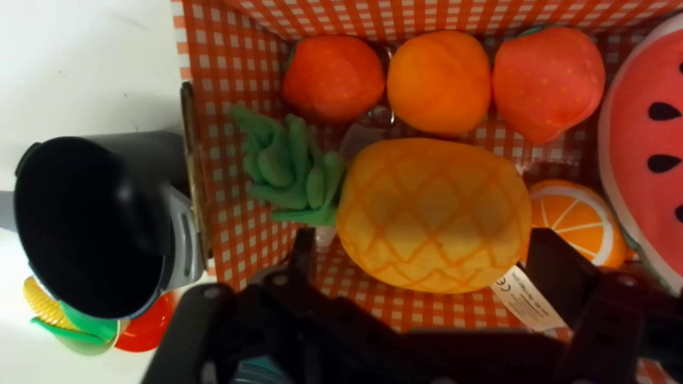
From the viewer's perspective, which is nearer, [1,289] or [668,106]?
[668,106]

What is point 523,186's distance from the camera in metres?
0.19

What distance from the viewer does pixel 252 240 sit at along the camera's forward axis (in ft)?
0.72

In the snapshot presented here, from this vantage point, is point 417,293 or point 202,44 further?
point 417,293

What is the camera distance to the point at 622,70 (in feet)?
0.60

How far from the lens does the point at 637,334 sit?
0.282 feet

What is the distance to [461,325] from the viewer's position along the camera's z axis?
0.656 feet

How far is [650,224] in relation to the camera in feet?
0.56

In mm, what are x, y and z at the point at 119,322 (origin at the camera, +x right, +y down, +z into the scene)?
(-172, 99, 299)

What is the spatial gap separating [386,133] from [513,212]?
9.0 centimetres

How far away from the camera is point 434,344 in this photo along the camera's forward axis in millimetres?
90

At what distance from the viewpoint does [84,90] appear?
0.31 metres

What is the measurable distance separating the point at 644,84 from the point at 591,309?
13.1 cm

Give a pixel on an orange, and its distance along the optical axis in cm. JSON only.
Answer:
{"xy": [439, 82], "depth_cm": 19.5}

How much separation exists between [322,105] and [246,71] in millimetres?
43

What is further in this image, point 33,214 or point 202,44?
point 33,214

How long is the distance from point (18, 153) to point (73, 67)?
0.10 m

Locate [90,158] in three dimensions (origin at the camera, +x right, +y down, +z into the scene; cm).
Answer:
(-17.2, -2.4, 26.6)

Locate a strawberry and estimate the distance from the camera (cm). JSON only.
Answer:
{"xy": [548, 82], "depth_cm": 18.3}
